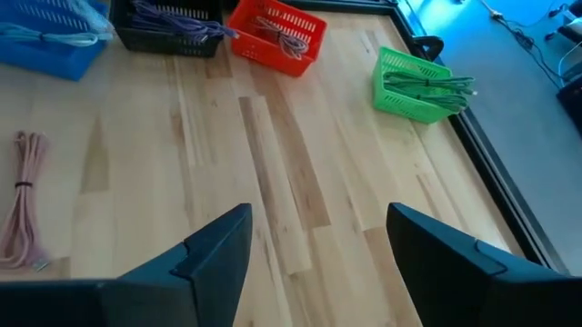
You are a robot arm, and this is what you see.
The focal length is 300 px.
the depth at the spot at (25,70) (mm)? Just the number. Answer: 397
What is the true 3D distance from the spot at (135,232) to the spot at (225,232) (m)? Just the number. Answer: 0.324
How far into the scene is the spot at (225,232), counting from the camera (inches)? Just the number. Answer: 3.1
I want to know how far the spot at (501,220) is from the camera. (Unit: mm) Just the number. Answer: 511
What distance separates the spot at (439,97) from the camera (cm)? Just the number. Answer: 51.4
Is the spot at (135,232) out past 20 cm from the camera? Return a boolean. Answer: true
